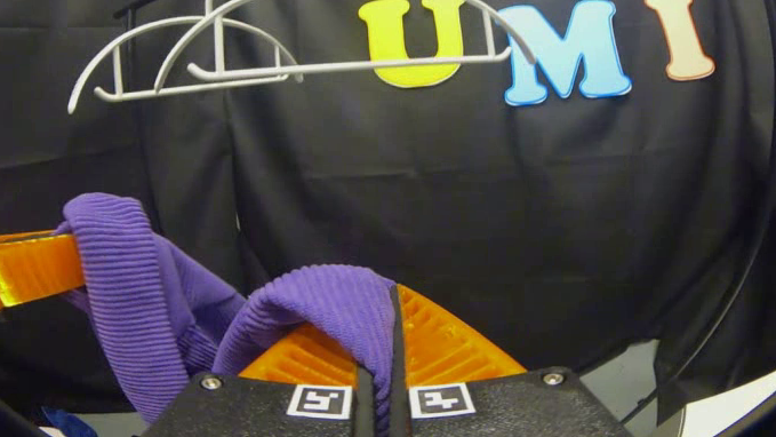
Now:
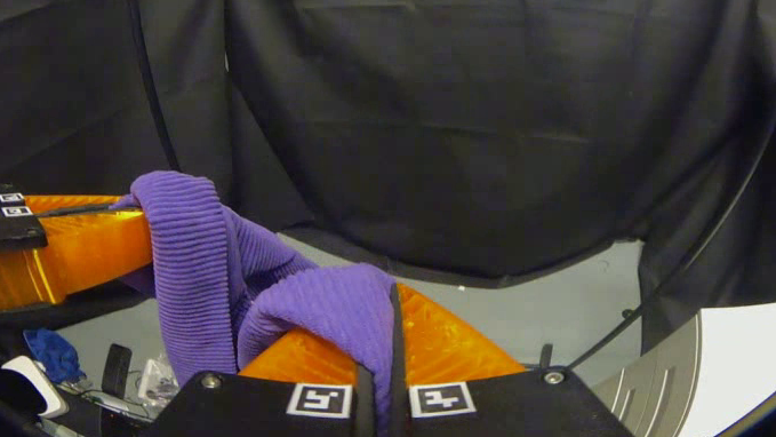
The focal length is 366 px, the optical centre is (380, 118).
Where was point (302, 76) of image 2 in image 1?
[311, 236]
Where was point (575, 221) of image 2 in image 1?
[588, 345]
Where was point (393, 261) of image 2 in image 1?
hidden
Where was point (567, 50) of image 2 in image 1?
[565, 199]
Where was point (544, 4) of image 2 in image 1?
[540, 160]
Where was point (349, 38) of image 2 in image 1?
[354, 203]
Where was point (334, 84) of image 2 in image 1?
[343, 245]
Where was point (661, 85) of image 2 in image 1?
[660, 211]
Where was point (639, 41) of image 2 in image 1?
[635, 176]
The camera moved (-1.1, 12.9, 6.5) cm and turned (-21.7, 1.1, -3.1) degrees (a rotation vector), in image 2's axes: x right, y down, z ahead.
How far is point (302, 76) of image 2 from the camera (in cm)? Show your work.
In image 1: (311, 236)
Lens distortion: too large to triangulate
Depth by eye ≈ 112.1 cm
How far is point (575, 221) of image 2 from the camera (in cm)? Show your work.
In image 1: (588, 345)
Lens distortion: too large to triangulate
Depth by eye ≈ 104.4 cm
